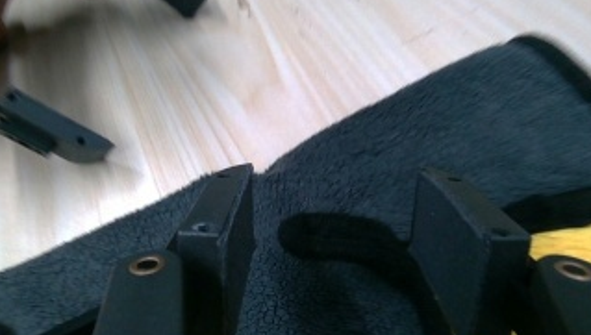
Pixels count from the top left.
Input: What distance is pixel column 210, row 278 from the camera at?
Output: The distance from the camera to pixel column 210, row 278 is 0.071 metres.
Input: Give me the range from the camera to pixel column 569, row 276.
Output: Pixel column 569, row 276 sits 0.064 metres from the camera.
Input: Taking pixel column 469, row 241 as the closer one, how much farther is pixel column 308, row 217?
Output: The offset in depth of pixel column 308, row 217 relative to pixel column 469, row 241 is 0.071 metres.
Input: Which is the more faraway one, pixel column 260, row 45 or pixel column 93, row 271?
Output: Between pixel column 260, row 45 and pixel column 93, row 271, the more distant from the lens is pixel column 260, row 45.
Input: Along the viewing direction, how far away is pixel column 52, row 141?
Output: From the viewpoint of this photo, pixel column 52, row 141 is 0.156 metres away.
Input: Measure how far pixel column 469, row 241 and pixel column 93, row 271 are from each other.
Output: The Euclidean distance from pixel column 469, row 241 to pixel column 93, row 271 measures 0.130 metres.
